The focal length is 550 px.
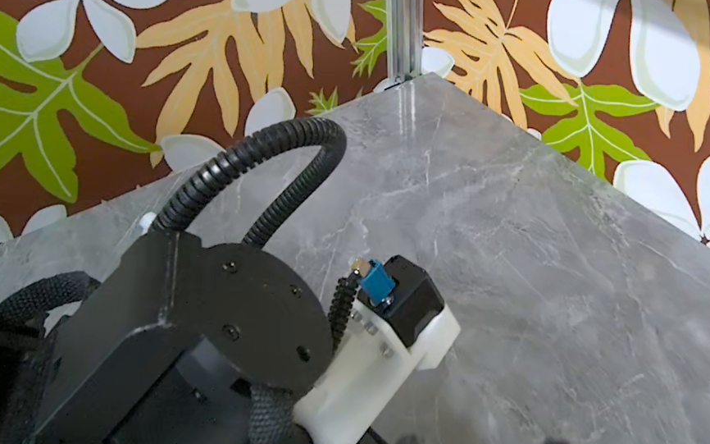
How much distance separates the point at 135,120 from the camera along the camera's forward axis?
65.0 centimetres

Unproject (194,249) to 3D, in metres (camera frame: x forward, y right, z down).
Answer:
(0.203, -0.051, 0.007)

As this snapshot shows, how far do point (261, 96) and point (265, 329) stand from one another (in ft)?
1.84

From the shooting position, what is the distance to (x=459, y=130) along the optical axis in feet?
2.22

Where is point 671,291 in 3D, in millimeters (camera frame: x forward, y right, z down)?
(474, 293, 62)

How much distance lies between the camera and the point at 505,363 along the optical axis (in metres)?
0.45

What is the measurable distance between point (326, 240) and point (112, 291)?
1.197ft

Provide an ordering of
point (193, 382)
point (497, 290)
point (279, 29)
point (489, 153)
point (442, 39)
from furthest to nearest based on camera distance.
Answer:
point (442, 39) → point (279, 29) → point (489, 153) → point (497, 290) → point (193, 382)

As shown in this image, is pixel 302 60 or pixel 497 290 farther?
pixel 302 60

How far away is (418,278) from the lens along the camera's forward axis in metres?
0.28

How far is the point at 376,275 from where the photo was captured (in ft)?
0.93

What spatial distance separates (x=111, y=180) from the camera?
67.4 centimetres

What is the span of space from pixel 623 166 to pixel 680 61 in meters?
0.14

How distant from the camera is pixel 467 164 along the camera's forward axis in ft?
2.05

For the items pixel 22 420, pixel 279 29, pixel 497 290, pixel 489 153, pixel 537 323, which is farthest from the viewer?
pixel 279 29

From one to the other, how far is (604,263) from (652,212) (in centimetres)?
9.9

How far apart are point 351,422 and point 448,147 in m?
0.43

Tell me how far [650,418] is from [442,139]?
372 millimetres

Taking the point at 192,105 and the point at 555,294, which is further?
the point at 192,105

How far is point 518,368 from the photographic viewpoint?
43.9 cm

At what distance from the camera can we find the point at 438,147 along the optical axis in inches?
25.68

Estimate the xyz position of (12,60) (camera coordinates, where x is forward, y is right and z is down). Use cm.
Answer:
(55.5, -29.4, -13.8)

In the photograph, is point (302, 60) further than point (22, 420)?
Yes
